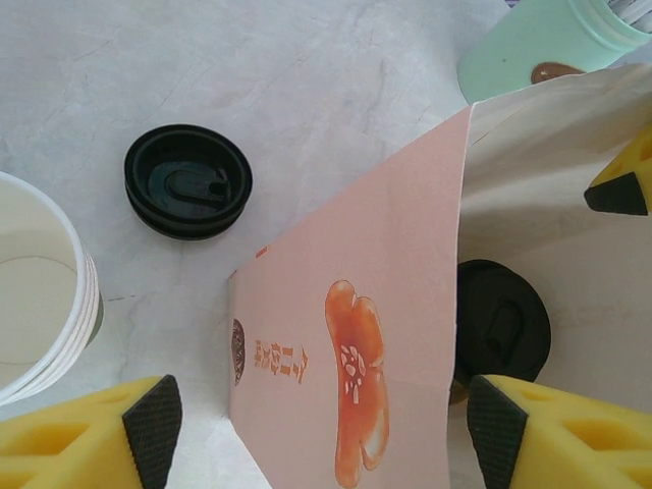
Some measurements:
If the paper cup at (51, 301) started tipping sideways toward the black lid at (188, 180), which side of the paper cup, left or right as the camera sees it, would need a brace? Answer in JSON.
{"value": "right"}
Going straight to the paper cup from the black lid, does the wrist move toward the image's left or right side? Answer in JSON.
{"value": "left"}
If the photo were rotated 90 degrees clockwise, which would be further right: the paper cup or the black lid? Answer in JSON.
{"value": "the black lid"}
